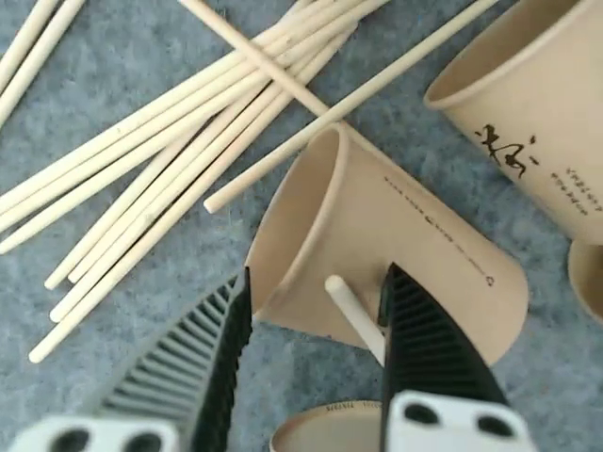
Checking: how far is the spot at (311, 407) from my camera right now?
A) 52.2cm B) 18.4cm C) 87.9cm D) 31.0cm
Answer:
B
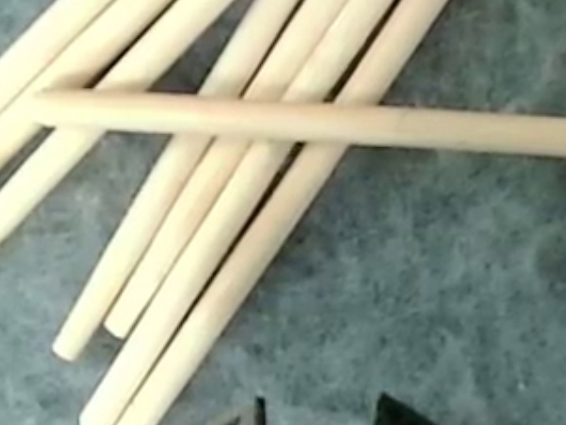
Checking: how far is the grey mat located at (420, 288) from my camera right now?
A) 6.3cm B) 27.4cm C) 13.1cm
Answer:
C
